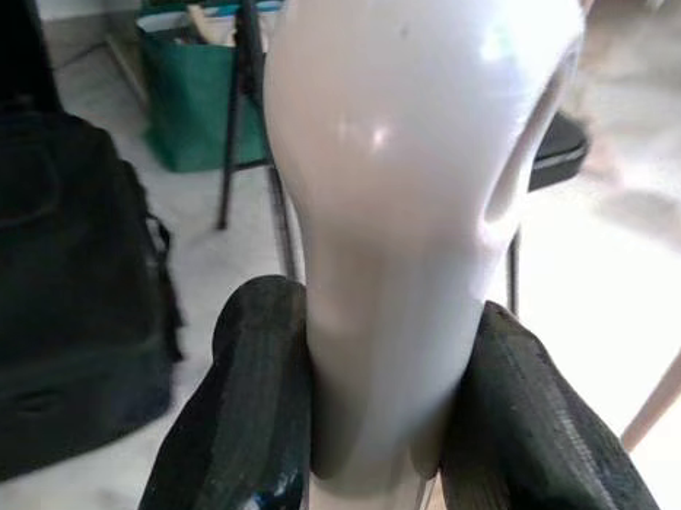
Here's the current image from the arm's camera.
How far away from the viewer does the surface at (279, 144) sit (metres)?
Approximately 0.062 m.
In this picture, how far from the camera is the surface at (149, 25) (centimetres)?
It's 108.2 cm away.
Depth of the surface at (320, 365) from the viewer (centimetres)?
Roughly 7.3 cm.
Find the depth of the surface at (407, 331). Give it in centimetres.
I'd say 6.5 cm.
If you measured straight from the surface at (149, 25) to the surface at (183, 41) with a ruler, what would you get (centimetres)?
The distance is about 6.9 cm.
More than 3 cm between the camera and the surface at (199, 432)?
yep
